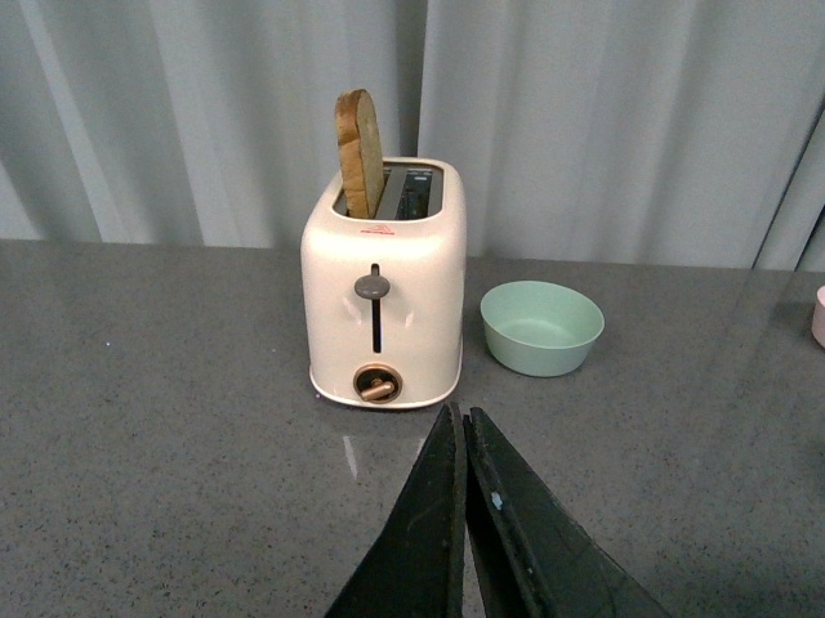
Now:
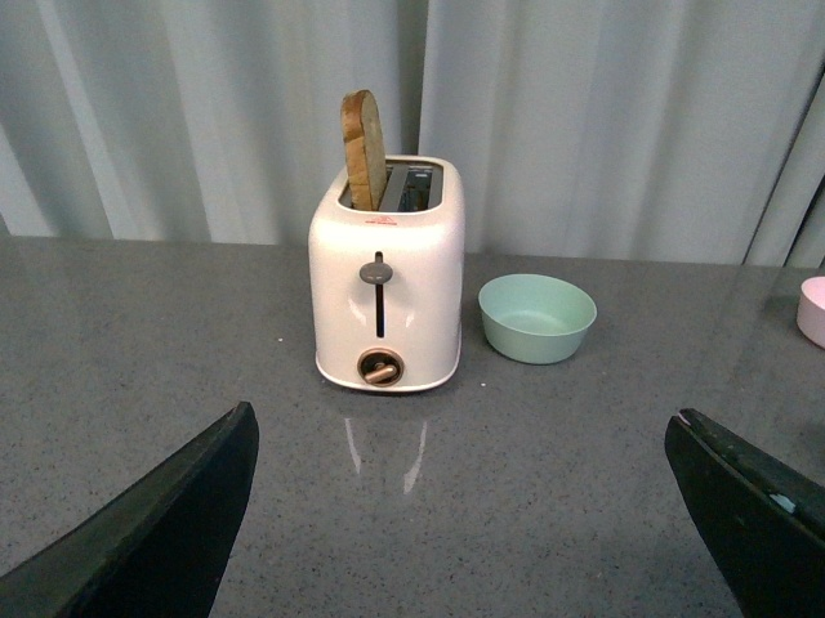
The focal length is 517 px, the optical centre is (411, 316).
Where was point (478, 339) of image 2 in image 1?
[480, 349]
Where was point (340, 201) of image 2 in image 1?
[335, 208]
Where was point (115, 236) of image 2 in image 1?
[103, 239]
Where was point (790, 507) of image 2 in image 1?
on the gripper
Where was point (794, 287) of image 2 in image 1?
[808, 293]
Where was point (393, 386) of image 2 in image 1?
[391, 403]
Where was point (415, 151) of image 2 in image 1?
[414, 151]
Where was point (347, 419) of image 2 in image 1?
[342, 437]
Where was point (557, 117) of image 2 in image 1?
[562, 117]
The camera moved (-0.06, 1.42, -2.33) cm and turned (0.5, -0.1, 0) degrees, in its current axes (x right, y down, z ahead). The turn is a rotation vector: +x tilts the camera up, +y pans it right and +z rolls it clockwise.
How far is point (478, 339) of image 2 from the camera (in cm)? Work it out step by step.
Match in image 1: (480, 349)
Lens distortion: small
With the camera's turn undone = (480, 349) rotated by (-0.5, 0.1, 0) degrees = (481, 354)
Disparity in y = 354 − 339 = 15 px
Pixels from centre = 354 − 316 = 38 px
Depth = (focal length × move down − pixels from centre × move ahead) ÷ disparity = (517 × 1.42 − 38 × (-2.33)) ÷ 15 = (734.14 − (-88.54)) ÷ 15 = 822.68 ÷ 15 = 54.8 cm
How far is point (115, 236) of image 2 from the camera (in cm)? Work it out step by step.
Match in image 1: (103, 239)
Lens distortion: small
With the camera's turn undone = (103, 239) rotated by (-0.5, 0.1, 0) degrees = (105, 244)
Disparity in x = 105 − 115 = -10 px
Pixels from centre = 105 − 411 = -306 px
Depth = (focal length × move right − pixels from centre × move ahead) ÷ disparity = (517 × (-0.06) − (-306) × (-2.33)) ÷ (-10) = (-31.02 − 712.98) ÷ (-10) = -744 ÷ (-10) = 74.4 cm
